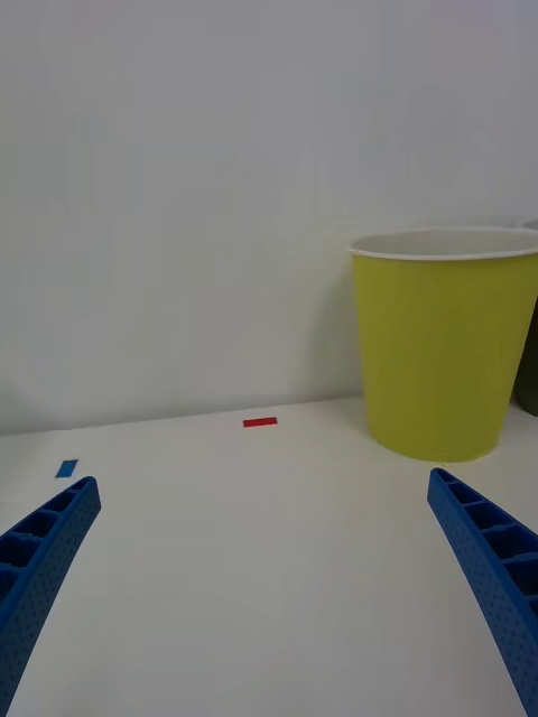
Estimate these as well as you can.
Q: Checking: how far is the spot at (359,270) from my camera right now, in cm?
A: 46.3 centimeters
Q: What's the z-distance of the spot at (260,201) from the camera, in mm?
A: 543 millimeters
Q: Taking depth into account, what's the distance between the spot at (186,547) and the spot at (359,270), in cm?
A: 32.2 centimeters
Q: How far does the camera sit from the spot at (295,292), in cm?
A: 59.1 centimeters
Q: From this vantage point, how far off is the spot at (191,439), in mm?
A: 580 millimeters
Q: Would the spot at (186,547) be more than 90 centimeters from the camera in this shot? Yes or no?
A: No
